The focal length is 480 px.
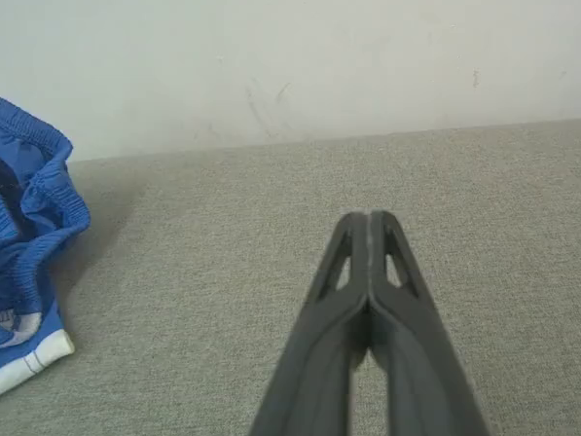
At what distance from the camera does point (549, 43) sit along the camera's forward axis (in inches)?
19.14

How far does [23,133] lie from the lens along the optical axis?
14.09 inches

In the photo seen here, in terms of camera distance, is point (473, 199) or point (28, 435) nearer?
point (28, 435)

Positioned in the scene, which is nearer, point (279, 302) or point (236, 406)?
point (236, 406)

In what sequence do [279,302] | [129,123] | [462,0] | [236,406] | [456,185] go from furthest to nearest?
[129,123] → [462,0] → [456,185] → [279,302] → [236,406]

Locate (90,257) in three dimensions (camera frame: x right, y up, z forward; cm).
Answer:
(-13.5, -2.6, 36.6)

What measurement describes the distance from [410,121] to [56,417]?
45.8 centimetres

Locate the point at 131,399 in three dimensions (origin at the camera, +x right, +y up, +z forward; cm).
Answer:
(-7.7, -8.9, 26.8)

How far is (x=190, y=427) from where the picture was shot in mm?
248

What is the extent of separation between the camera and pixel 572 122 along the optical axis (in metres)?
0.39

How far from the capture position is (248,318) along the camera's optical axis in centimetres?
28.7

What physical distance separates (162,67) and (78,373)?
0.38 meters

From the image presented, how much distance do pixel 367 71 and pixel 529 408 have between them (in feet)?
1.36

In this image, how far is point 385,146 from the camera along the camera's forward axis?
0.41 metres

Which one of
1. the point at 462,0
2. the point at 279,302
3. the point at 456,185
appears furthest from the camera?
the point at 462,0

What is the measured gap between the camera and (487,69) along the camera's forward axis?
0.52 meters

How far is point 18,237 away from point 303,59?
32.8cm

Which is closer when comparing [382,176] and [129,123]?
[382,176]

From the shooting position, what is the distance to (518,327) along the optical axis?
0.24 meters

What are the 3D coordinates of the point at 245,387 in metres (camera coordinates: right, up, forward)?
(-0.021, -0.083, 0.256)

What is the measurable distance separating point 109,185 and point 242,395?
25.9 centimetres

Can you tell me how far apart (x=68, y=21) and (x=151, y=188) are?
0.24 meters

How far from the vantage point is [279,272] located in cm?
30.9
